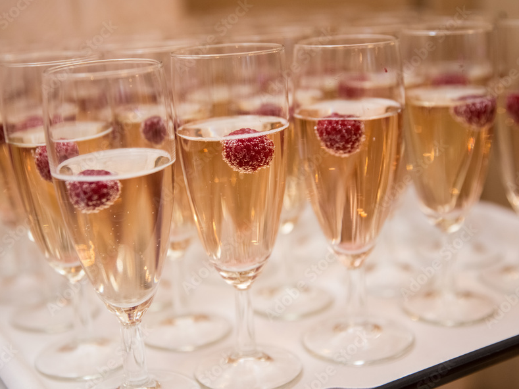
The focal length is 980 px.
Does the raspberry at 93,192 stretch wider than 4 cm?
no
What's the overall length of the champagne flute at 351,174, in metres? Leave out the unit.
0.171
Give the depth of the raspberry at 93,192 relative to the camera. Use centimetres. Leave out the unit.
45.4
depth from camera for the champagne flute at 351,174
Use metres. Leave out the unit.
0.512
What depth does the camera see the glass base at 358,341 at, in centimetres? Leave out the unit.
54.1
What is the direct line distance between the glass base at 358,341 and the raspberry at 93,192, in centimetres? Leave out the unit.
17.9
